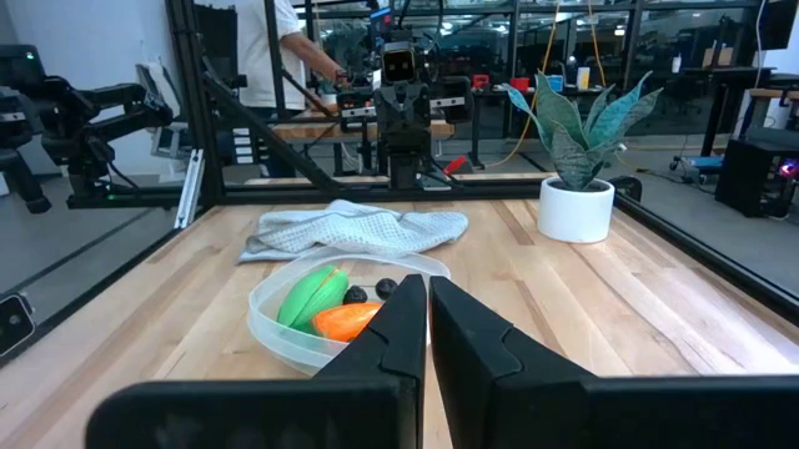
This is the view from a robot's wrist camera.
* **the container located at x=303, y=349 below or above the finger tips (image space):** below
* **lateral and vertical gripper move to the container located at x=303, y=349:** 8.1 centimetres to the left; 14.2 centimetres down
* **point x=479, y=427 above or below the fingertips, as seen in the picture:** below
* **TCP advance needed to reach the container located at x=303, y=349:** 15.9 centimetres
